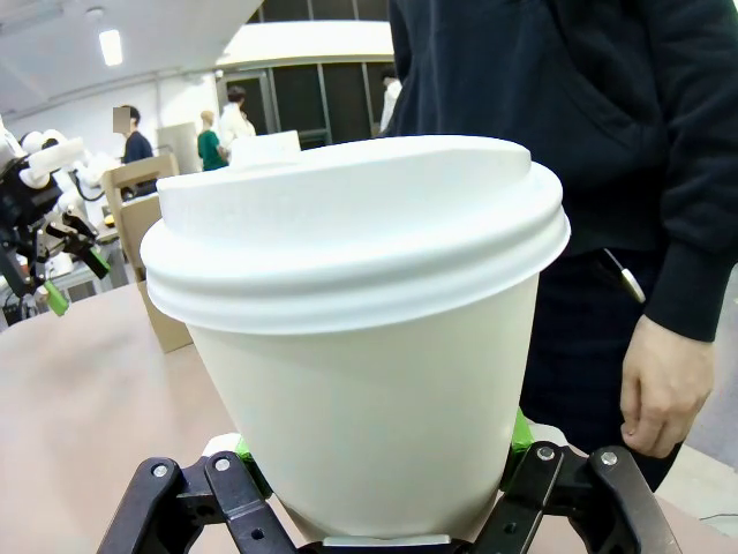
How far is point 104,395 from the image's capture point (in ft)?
1.24

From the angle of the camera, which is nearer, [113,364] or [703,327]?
[703,327]

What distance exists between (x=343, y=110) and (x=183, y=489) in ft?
21.95

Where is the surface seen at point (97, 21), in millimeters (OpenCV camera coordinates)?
(-2512, -2471, 2724)

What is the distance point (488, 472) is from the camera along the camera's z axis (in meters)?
0.09

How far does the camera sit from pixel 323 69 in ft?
19.15

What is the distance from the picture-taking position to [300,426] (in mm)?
71

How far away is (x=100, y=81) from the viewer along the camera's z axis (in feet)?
14.28

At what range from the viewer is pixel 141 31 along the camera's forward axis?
331.4 centimetres

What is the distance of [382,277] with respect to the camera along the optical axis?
0.06 meters

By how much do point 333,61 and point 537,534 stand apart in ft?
22.20

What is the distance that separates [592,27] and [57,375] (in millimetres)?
672

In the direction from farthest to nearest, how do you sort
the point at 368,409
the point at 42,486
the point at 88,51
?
the point at 88,51, the point at 42,486, the point at 368,409

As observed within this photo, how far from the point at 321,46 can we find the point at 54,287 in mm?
6322

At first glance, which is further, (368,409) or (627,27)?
(627,27)

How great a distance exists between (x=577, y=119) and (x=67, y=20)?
4214 mm

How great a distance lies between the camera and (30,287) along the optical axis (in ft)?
1.10

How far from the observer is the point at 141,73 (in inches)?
182.30

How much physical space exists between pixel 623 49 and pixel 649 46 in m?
0.03

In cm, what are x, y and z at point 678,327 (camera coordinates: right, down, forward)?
(21.8, 2.7, 23.9)

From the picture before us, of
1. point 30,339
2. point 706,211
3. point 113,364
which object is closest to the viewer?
point 706,211

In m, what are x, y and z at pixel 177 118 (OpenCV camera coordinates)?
(-2.750, -2.440, 5.253)

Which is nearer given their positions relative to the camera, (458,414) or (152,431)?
(458,414)
